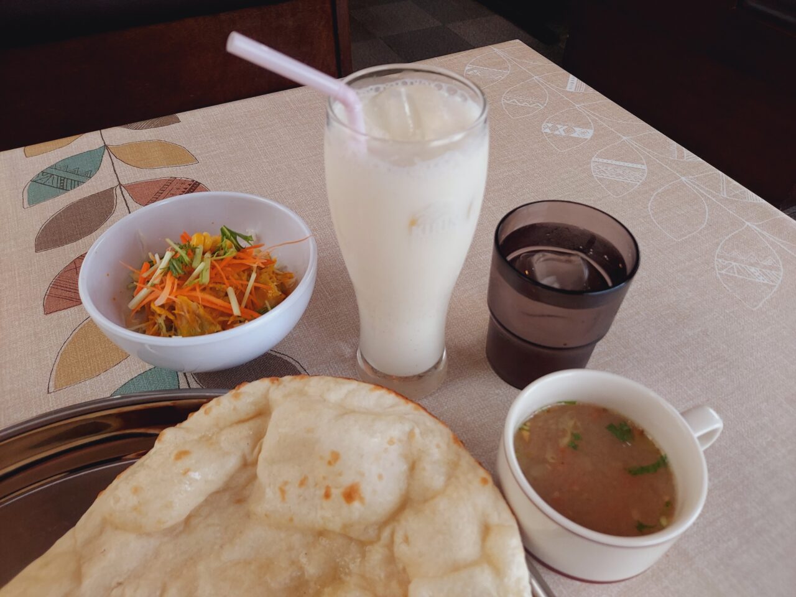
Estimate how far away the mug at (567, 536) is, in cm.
27.3
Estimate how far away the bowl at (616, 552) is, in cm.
27.3
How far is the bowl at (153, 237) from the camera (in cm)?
34.1
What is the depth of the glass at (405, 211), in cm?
28.7
